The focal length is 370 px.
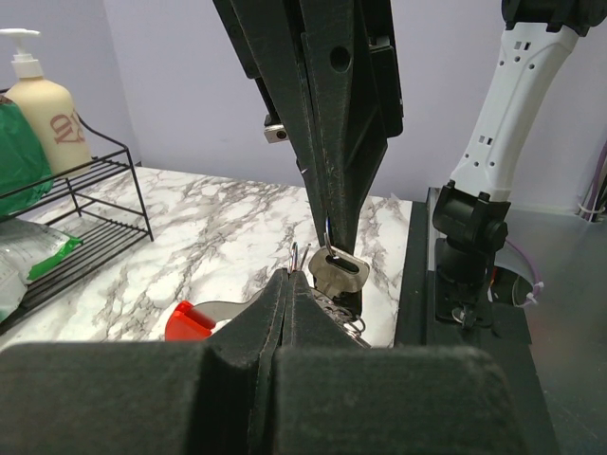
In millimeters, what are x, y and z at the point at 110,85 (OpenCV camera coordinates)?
(-456, -341, 857)

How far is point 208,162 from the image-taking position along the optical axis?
0.932 metres

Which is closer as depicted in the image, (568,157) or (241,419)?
(241,419)

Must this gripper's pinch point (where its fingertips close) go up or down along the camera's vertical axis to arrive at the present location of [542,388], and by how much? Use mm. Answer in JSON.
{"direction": "down", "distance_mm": 150}

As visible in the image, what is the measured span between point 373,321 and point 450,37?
521mm

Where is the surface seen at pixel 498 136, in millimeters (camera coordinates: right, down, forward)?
(221, -110, 424)

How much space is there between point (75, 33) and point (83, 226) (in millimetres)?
400

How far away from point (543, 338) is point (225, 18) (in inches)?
19.61

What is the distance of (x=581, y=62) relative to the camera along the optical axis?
60.9 cm

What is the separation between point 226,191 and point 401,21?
18.84 inches

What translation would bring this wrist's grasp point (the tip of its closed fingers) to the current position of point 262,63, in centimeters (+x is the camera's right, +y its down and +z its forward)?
(-1.1, -8.7, 0.0)

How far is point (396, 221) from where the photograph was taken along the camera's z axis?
27.71 inches

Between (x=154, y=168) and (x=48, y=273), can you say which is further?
(x=154, y=168)

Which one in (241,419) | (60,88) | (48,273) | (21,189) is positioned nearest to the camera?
(241,419)

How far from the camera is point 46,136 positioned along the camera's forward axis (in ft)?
1.606

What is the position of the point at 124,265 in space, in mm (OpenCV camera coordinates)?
(-288, 54, 587)

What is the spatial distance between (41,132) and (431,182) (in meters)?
0.697

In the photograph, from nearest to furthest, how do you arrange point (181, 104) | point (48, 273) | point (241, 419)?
point (241, 419) → point (48, 273) → point (181, 104)

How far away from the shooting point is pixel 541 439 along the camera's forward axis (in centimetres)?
35.1

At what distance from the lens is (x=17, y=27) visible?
0.643 meters

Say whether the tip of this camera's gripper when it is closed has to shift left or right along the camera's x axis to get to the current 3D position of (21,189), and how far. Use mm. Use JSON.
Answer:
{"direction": "left", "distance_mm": 336}

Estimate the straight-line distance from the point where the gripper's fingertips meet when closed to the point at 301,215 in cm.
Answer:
57.6

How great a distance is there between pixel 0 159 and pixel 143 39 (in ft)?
1.728

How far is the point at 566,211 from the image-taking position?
0.724m

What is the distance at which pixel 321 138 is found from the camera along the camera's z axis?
0.497 ft

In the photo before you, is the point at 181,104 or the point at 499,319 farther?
the point at 181,104

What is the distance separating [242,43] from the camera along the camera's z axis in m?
0.165
